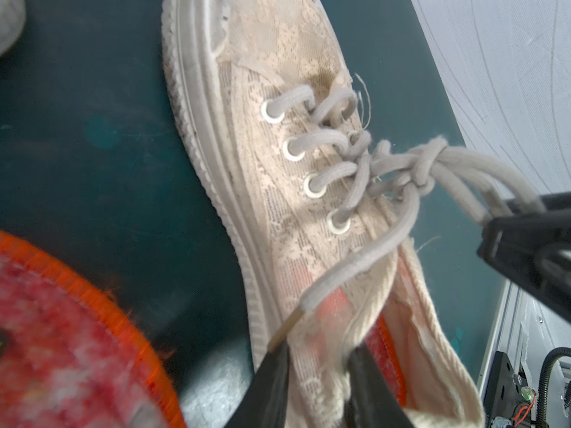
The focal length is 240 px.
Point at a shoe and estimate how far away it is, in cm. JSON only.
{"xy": [275, 138], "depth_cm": 10.6}
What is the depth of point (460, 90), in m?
0.378
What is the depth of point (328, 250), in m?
0.101
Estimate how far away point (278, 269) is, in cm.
9.6
